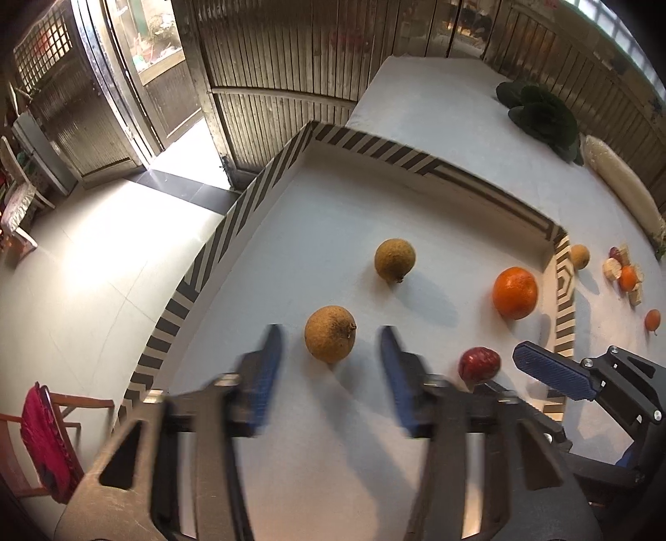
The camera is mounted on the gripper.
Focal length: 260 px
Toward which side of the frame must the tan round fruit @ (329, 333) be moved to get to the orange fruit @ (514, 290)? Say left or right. right
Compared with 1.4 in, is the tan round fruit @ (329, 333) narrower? yep
